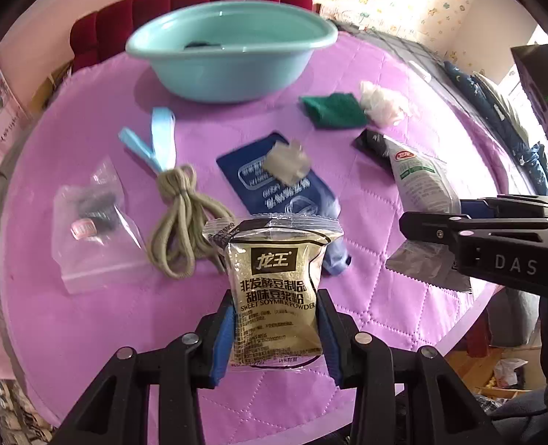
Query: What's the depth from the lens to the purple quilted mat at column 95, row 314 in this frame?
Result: 14.3 cm.
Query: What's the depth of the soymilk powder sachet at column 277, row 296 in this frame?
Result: 10.6 cm.
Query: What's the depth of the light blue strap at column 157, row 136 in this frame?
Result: 18.1 cm.
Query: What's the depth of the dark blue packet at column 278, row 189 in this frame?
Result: 20.5 cm.
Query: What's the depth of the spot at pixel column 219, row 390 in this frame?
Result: 13.6 cm.
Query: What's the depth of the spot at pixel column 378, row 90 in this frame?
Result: 22.7 cm.
